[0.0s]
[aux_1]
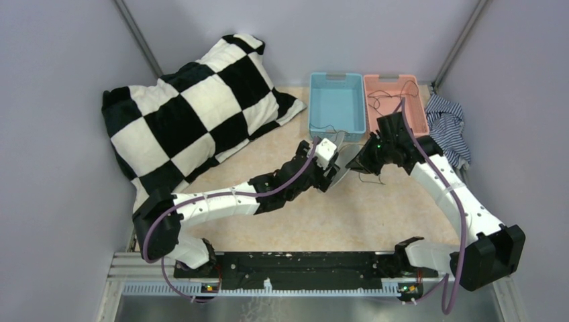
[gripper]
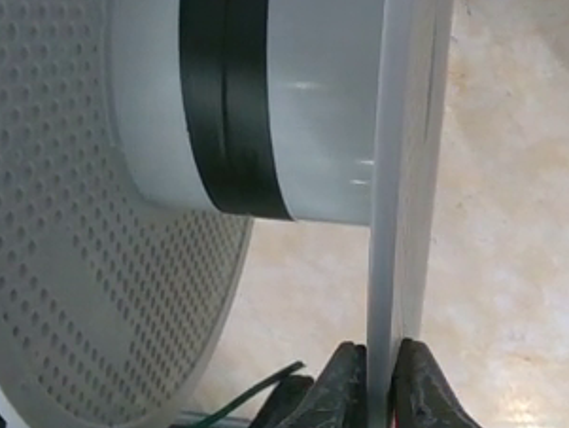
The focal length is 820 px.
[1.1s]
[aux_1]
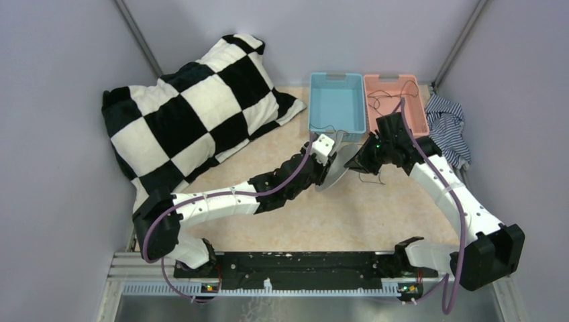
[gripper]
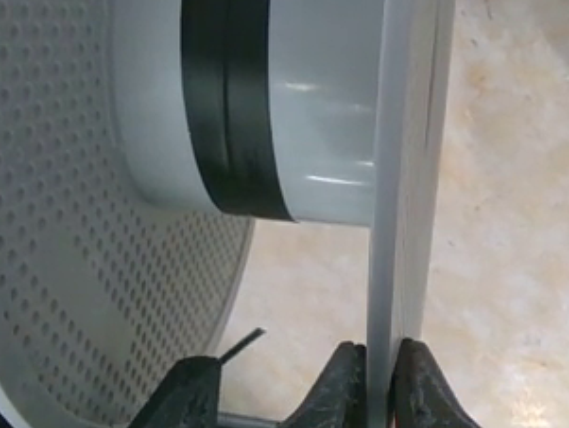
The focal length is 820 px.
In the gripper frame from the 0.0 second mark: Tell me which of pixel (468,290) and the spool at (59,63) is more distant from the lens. My answer is pixel (468,290).
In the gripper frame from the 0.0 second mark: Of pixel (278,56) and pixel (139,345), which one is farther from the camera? Pixel (139,345) is further away.
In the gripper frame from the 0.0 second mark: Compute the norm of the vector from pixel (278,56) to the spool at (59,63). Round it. Close to 4 cm.
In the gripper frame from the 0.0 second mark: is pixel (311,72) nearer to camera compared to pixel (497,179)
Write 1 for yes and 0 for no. 1
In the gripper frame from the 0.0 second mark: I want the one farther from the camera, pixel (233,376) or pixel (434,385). pixel (233,376)
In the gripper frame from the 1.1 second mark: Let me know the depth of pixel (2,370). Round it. Pixel (2,370) sits about 15 cm away.
